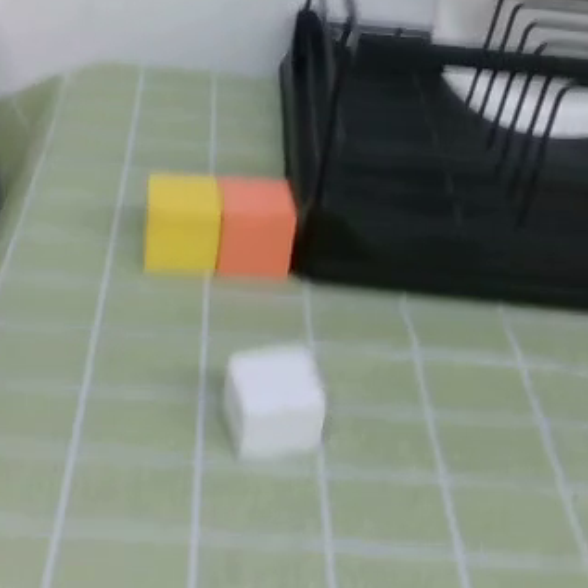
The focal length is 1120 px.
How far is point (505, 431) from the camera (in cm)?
46.6
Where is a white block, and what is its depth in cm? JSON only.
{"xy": [275, 397], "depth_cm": 42.5}
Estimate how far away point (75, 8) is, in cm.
74.6
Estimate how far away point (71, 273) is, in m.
0.529
